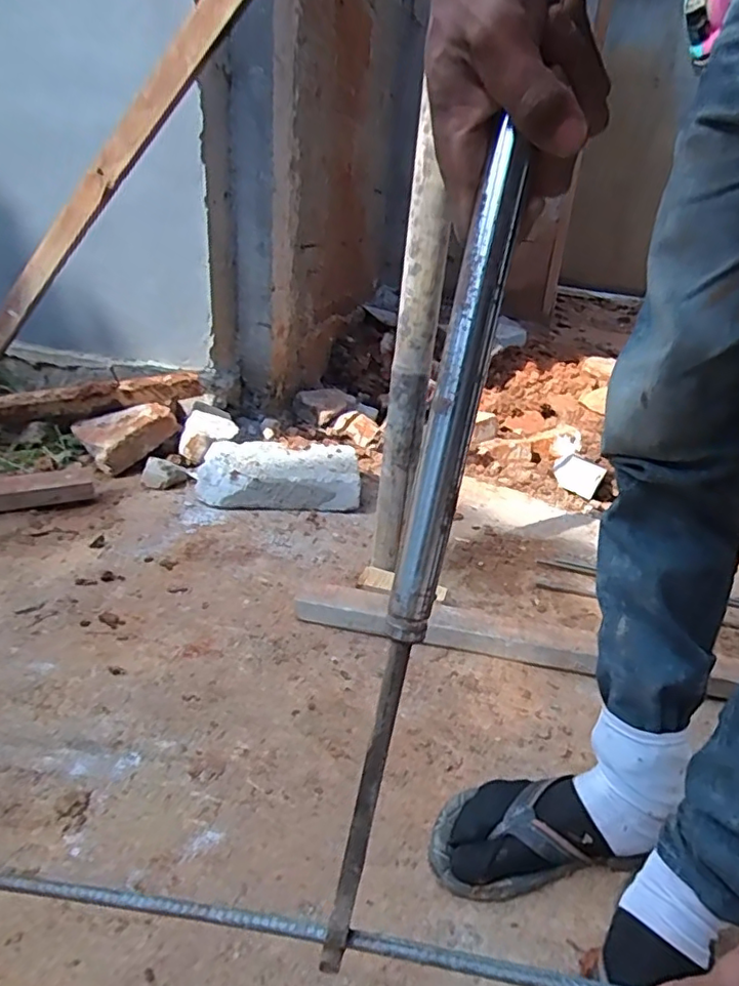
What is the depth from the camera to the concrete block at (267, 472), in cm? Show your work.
Opposite edges: (195, 473), (360, 479)
Real size parallel to the image plane ≈ 36.8 cm
Size in pixels = sqrt((360 - 195)^2 + (479 - 473)^2) = 165 px
Focal length ≈ 600 px
Distance from the camera = focal length * real size / size in pixels = 600 * 36.8 / 165 = 133.8 cm
